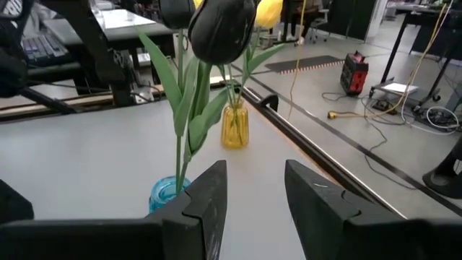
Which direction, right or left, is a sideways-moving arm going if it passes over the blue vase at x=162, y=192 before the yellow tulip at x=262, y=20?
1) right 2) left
1
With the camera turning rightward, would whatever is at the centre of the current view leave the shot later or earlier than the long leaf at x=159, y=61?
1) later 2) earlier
1
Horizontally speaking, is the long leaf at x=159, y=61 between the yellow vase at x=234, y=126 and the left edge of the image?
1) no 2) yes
2
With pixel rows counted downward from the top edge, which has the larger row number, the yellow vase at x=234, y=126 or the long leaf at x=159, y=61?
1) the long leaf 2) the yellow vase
2
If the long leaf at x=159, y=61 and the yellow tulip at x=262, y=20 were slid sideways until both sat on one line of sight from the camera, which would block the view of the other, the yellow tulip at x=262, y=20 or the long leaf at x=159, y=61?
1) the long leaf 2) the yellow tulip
1
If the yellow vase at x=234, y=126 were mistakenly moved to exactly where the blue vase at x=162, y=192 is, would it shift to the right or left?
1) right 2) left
2
